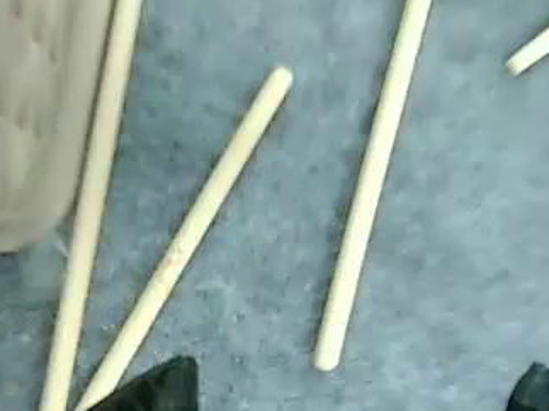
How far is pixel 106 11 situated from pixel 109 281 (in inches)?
2.50

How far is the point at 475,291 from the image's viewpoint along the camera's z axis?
0.608 ft

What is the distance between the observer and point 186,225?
17.9 cm

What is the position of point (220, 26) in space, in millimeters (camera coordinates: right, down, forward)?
(-13, -43, 188)

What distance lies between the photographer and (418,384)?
0.598 ft

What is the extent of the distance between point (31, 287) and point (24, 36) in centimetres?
6.2

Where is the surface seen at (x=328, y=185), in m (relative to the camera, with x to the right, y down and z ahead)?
(0.013, -0.005, 0.185)

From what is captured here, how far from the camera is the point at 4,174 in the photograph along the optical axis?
0.15 m

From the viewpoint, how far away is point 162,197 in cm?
18.2

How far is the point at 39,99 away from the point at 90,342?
0.06 metres

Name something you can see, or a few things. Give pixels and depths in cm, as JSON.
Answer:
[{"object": "loose chopsticks", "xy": [390, 109], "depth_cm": 18.2}]

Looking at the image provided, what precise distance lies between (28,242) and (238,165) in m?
0.05

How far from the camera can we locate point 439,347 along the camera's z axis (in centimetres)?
18.3

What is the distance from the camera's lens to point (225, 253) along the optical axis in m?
0.18

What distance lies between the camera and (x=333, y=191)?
7.28 inches
